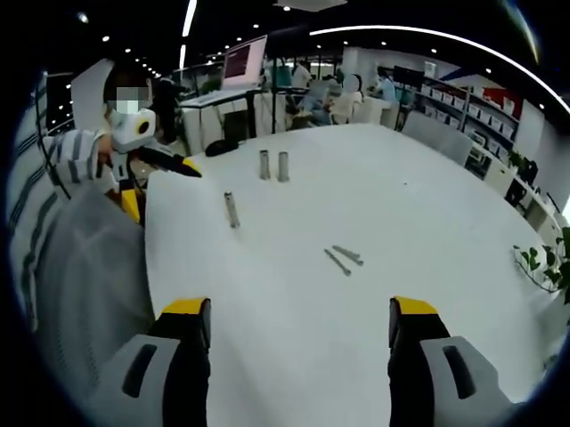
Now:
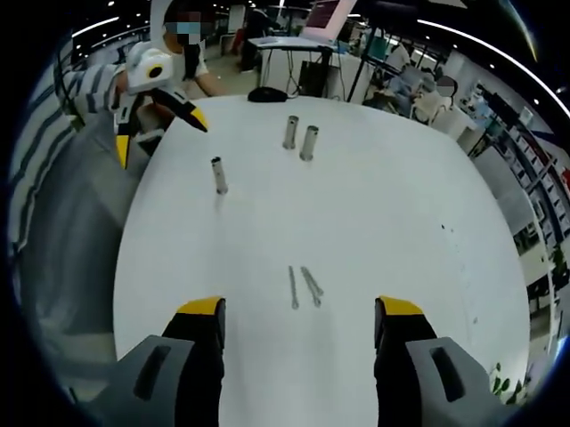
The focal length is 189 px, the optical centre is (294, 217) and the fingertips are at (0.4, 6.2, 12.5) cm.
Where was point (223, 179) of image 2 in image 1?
[235, 212]
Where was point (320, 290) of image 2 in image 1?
[357, 255]
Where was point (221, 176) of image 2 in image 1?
[234, 209]
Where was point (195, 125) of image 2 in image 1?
[189, 174]
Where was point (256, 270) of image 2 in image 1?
[303, 265]
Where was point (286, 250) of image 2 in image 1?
[314, 241]
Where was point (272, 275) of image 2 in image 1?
[317, 262]
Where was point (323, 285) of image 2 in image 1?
[356, 251]
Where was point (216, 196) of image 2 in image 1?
[232, 230]
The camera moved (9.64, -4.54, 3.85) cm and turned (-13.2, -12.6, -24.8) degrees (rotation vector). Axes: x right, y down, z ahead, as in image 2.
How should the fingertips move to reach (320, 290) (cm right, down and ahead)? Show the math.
Match in image 1: (357, 255)
Lens distortion: small
Without the rotation = (357, 255) rotated by (13.2, 12.6, 24.8) degrees = (389, 247)
Disparity in x = 389 - 320 = 69 px
Pixels from centre = 389 - 294 = 95 px
Depth = (focal length * move right - pixels from centre * move ahead) / disparity = (189 * 9.64 - 95 * 3.85) / 69 = (1821.96 - 365.75) / 69 = 1456.21 / 69 = 21.1 cm
Right of the camera: about 3.0 cm
Down from the camera: about 8.6 cm
Offset = (right, down, depth) - fingertips = (3.0, 8.6, 21.1) - (0.4, 6.2, 12.5) = (2.6, 2.4, 8.6) cm
If I closed now, would that point be between the fingertips? no
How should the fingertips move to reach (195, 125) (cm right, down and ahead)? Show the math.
Match in image 1: (189, 174)
Lens distortion: too large to triangulate
Estimated depth: about 22.9 cm
Right of the camera: about -14.7 cm
Down from the camera: about -13.6 cm
Offset = (right, down, depth) - fingertips = (-14.7, -13.6, 22.9) - (0.4, 6.2, 12.5) = (-15.1, -19.8, 10.4) cm
If I closed now, would that point be between the fingertips? no
